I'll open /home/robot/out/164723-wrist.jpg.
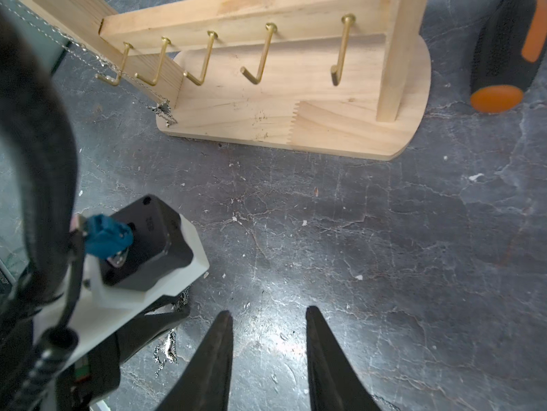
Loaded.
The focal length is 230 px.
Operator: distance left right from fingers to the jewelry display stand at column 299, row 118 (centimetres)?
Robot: right 2.5
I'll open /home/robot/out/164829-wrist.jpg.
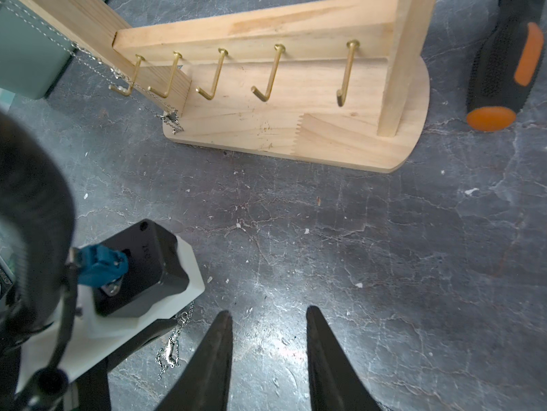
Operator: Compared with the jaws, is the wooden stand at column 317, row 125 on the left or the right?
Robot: right
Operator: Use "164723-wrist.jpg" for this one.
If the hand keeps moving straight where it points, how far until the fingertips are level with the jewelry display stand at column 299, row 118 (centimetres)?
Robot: 13.4
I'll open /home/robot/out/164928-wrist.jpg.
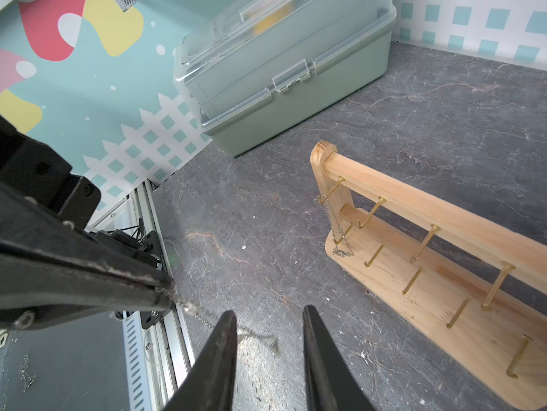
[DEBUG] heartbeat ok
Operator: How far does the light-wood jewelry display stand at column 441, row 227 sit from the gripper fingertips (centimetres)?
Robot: 14.1
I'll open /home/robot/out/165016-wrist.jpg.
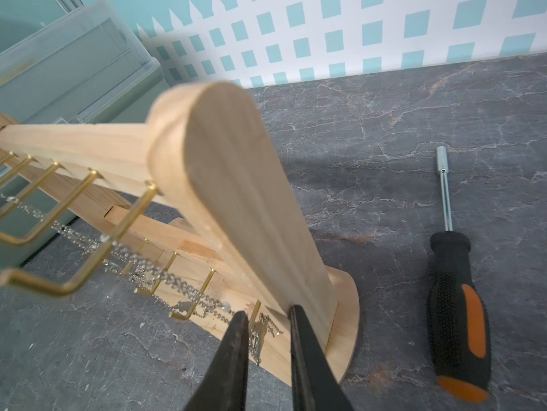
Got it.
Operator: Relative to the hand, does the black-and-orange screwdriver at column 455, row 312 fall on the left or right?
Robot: right
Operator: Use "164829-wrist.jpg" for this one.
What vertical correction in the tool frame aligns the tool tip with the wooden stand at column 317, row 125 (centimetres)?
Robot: up 5.3
